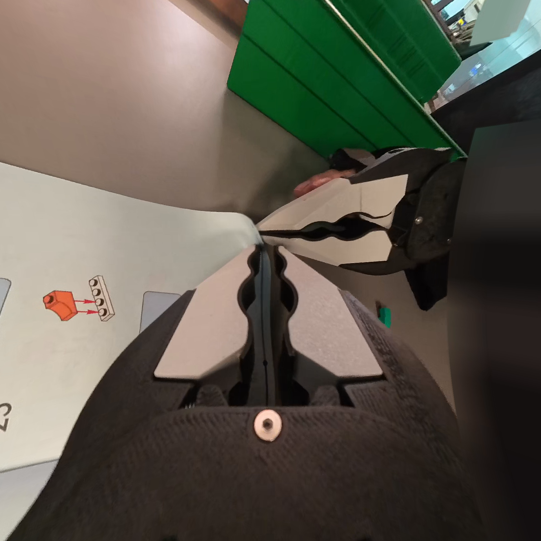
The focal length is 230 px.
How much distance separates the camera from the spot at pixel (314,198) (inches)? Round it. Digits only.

6

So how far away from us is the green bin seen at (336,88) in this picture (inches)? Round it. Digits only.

8

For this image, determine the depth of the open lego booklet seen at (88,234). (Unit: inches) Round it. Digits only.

5

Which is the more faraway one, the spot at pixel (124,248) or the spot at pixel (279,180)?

spot at pixel (279,180)

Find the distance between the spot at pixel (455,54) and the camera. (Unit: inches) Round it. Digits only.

12

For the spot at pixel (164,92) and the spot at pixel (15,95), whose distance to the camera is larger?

spot at pixel (164,92)

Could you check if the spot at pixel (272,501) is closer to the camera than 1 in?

no

